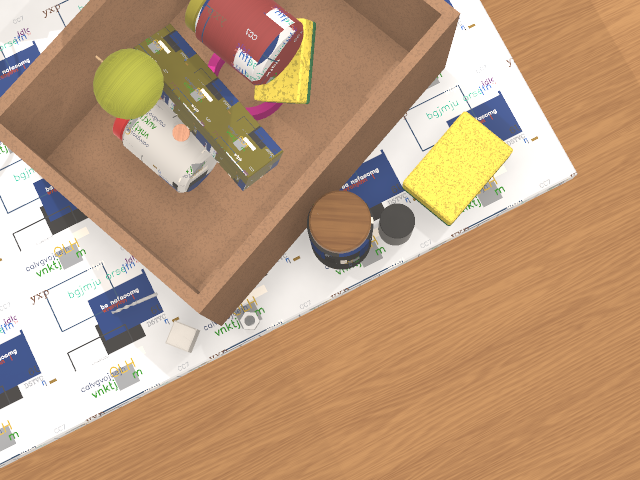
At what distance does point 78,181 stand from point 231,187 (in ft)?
0.590

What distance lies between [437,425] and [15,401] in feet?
3.062

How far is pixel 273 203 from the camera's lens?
3.790 ft

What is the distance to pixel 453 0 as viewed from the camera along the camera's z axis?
1190mm

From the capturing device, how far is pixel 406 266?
190.5 cm

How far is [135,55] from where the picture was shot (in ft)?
3.321

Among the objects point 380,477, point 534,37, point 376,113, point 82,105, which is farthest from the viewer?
point 534,37

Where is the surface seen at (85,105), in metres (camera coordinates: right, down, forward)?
(-0.272, -0.156, 1.158)

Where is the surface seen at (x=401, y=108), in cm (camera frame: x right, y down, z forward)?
(9.2, -14.8, 112.0)

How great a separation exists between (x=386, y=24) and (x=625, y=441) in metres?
1.048

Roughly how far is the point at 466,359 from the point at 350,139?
971 millimetres

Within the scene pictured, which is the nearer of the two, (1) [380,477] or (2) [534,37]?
(1) [380,477]

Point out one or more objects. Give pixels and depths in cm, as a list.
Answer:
- jar (340, 229): 101.9 cm
- box (211, 109): 105.7 cm

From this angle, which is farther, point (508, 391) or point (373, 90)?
point (508, 391)

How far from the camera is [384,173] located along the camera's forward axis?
45.66 inches

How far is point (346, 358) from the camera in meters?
1.882

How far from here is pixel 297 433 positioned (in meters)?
1.863

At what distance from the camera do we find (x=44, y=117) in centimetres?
109.2
